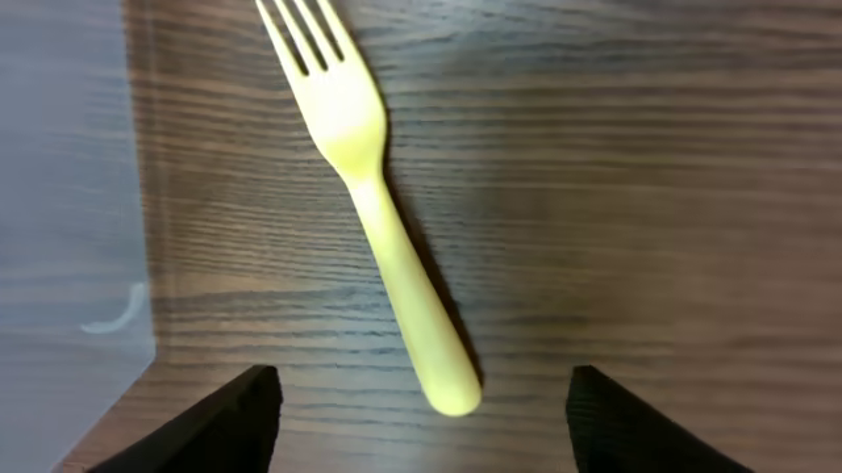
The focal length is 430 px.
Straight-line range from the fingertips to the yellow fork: four inches.
